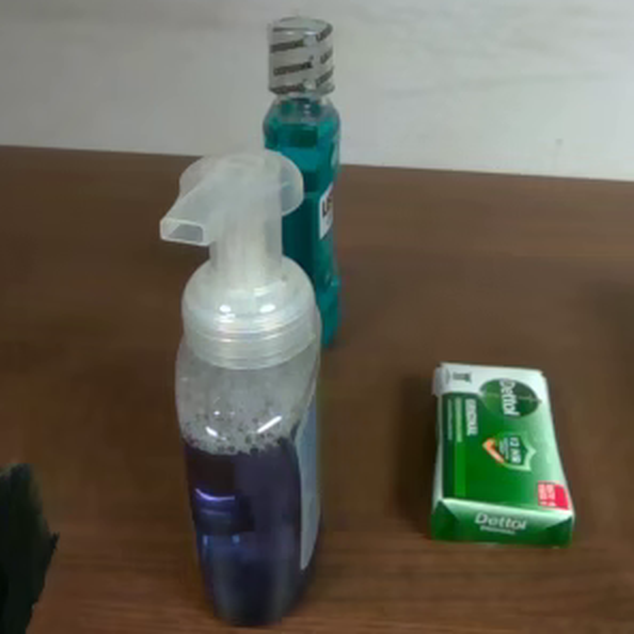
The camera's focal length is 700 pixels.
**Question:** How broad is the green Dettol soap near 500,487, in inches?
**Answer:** 2 inches.

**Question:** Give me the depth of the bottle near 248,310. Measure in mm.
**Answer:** 199 millimeters.

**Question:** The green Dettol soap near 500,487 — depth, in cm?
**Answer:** 28 centimeters.

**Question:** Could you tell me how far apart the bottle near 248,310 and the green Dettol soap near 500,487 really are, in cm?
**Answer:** 14 centimeters.

